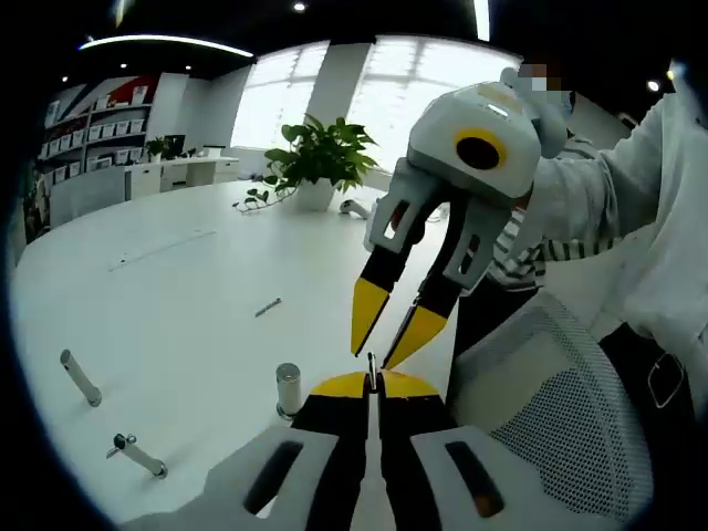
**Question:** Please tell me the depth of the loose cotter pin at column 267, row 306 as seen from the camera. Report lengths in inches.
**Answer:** about 12.2 inches

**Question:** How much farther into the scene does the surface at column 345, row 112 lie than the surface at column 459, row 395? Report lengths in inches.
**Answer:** about 79.3 inches

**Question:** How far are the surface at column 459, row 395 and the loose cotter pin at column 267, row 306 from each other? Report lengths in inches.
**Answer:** about 11.5 inches

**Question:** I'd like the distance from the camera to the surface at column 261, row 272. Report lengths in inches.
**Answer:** about 15.2 inches

